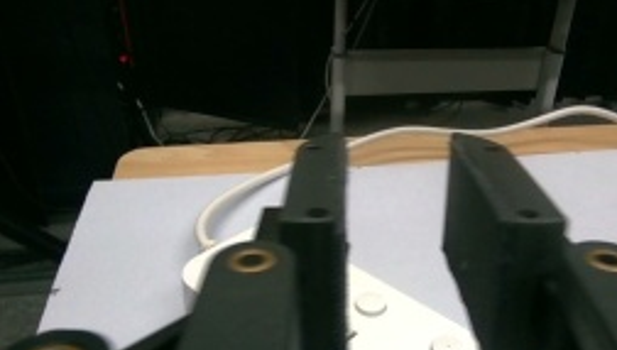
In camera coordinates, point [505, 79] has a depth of 184.0 centimeters.
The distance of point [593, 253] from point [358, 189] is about 34.0 centimeters.
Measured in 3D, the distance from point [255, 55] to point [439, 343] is 180.0 centimeters.
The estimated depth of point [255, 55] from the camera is 193.2 centimeters.
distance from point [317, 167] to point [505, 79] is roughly 190.5 centimeters
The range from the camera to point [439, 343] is 21.7 centimeters.
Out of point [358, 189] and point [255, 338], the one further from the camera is point [358, 189].
